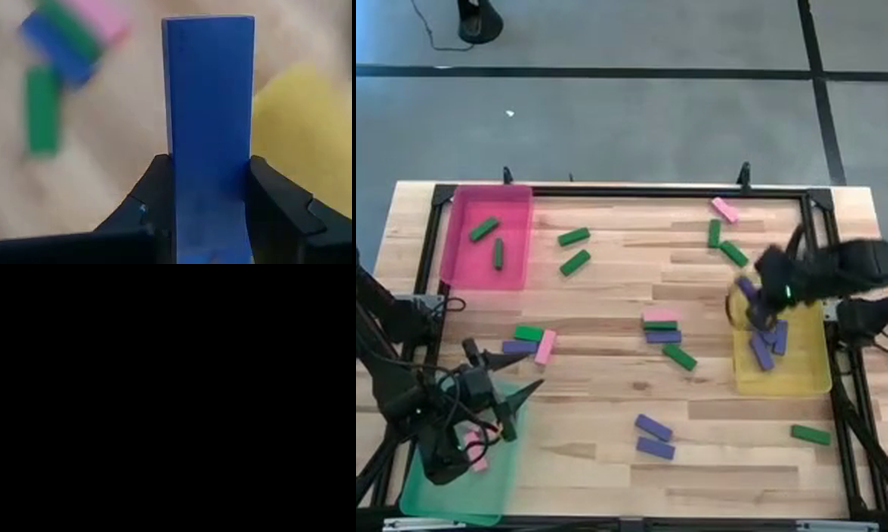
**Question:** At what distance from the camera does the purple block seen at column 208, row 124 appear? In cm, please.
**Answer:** 9.2

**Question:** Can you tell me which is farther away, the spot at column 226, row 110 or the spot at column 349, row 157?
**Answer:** spot at column 349, row 157

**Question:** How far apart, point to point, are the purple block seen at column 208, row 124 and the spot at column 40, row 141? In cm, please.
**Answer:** 22.2

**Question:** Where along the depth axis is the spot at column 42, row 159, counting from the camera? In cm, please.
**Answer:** 29.1

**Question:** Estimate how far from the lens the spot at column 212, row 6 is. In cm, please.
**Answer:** 28.1

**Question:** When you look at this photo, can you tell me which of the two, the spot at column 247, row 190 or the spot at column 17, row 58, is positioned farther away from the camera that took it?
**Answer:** spot at column 17, row 58

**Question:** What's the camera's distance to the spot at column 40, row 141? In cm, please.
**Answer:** 27.8

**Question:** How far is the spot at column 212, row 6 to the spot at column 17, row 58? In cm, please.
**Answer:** 18.1

